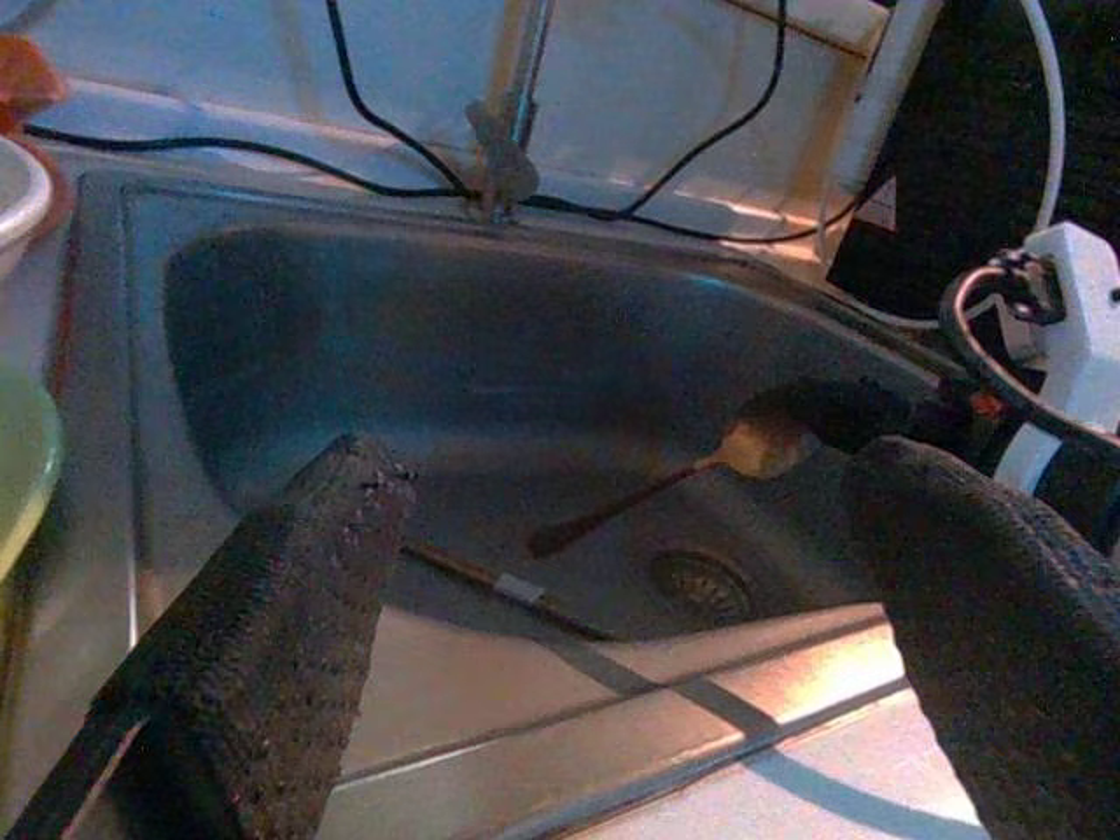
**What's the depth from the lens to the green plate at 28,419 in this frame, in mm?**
187 millimeters

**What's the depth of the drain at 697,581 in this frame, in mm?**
520 millimeters

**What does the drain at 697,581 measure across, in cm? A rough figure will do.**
8 centimeters

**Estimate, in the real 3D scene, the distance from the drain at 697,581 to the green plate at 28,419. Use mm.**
424 millimeters

